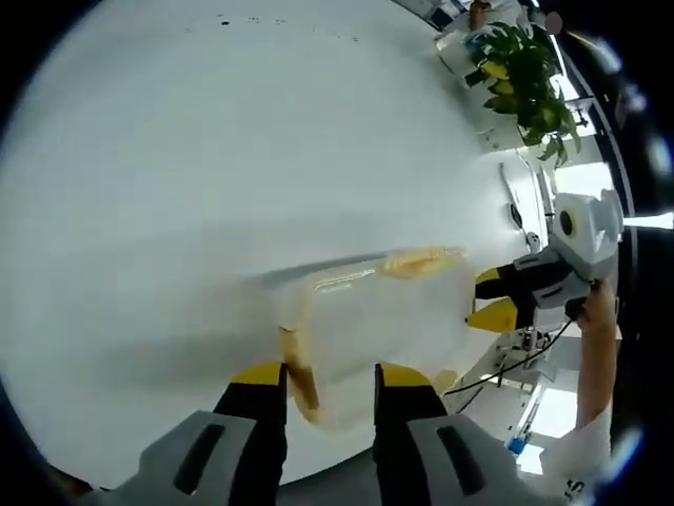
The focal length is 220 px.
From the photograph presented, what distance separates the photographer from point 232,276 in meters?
0.156

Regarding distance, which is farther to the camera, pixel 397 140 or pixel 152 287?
pixel 397 140

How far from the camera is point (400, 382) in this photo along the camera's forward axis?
0.087 meters

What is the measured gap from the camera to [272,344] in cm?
16.8

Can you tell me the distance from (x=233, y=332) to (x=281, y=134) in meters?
0.174

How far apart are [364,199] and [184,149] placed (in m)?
0.174

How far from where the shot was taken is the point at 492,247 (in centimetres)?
35.1

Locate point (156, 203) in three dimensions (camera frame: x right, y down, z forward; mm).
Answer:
(-138, -44, 127)

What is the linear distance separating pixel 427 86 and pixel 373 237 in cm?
33.5

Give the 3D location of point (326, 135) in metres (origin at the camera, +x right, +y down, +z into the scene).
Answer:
(-0.008, -0.124, 0.196)

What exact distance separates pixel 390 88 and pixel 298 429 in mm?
438

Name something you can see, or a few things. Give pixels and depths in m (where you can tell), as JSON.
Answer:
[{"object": "white table", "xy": [211, 158], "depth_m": 0.147}, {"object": "clear plastic food container", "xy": [374, 322]}, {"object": "green potted plant", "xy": [516, 74]}, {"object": "yellow latch", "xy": [300, 369]}]

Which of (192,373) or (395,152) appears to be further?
(395,152)

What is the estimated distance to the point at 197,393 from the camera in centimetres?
13.4

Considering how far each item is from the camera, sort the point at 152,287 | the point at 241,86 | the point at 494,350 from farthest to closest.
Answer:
the point at 494,350, the point at 241,86, the point at 152,287

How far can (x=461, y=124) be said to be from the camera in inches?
13.17

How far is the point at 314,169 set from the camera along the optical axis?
18.9 centimetres

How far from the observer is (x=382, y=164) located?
0.226 meters
